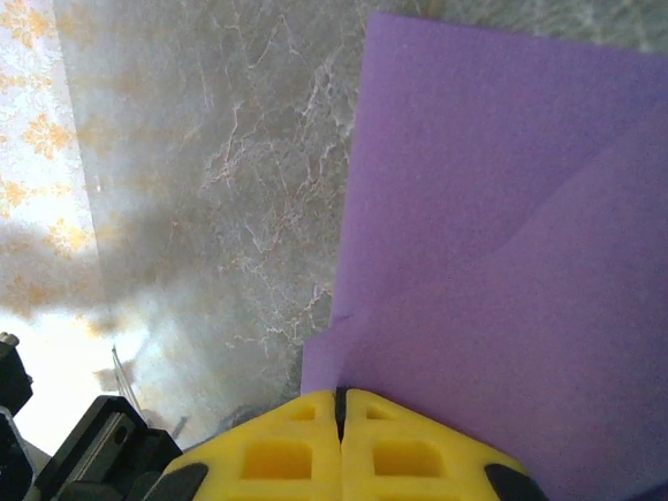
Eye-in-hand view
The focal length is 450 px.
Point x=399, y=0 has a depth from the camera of 68 mm.
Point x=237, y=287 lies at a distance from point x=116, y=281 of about 376 mm.
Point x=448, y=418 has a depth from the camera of 75 mm.
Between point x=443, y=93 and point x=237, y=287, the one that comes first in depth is point x=443, y=93.
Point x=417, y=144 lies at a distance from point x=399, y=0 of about 22 mm.
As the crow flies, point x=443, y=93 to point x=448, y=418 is 52 mm.
